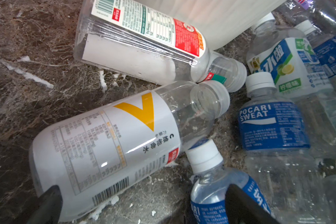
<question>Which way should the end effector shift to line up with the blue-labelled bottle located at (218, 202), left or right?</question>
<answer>Right.</answer>
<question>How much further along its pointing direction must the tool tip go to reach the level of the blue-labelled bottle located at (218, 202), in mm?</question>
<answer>30 mm.</answer>
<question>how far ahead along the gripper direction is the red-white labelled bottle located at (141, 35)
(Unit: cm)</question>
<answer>10.1 cm.</answer>
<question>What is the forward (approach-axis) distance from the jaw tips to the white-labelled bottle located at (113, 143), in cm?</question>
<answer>3.2 cm.</answer>
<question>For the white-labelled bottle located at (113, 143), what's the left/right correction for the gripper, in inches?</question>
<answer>Left by 0.7 in.</answer>
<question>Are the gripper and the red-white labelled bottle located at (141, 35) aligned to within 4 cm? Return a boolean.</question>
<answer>False</answer>
